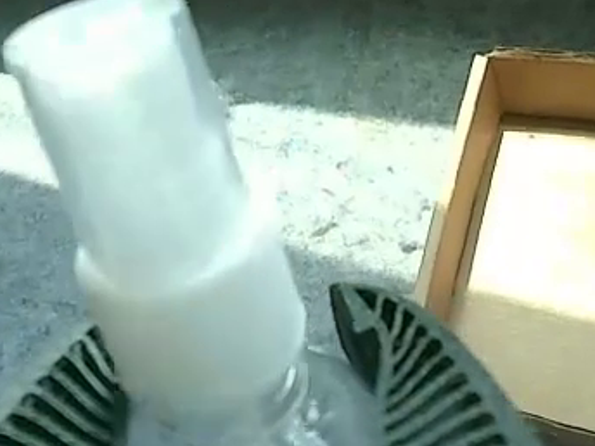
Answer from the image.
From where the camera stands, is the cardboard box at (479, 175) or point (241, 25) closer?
The cardboard box at (479, 175)
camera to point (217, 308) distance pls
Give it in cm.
9.0 cm
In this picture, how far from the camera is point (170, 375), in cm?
9.4 cm
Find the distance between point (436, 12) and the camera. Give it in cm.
39.8 cm
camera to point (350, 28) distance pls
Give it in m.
0.409 m
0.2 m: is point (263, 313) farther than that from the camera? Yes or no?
No
